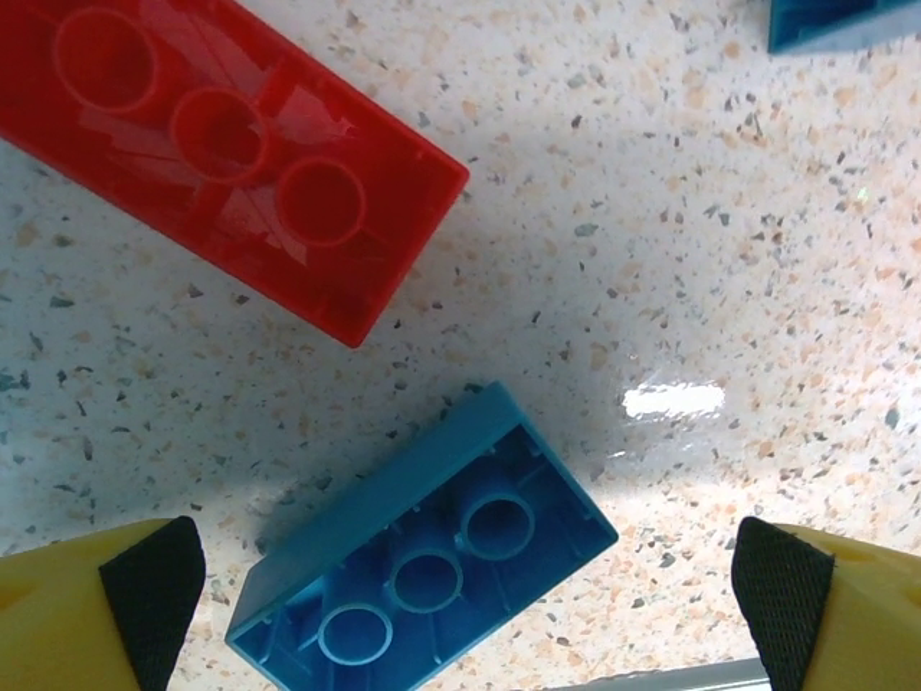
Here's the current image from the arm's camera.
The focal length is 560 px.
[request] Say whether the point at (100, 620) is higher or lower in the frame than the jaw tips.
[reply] lower
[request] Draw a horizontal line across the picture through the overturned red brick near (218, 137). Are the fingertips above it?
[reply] no
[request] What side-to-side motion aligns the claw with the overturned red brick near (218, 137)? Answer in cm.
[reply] left by 3.5 centimetres
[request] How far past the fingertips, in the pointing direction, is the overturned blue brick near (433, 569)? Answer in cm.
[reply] about 0.9 centimetres
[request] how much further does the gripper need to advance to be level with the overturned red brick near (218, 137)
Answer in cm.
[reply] about 1.4 centimetres
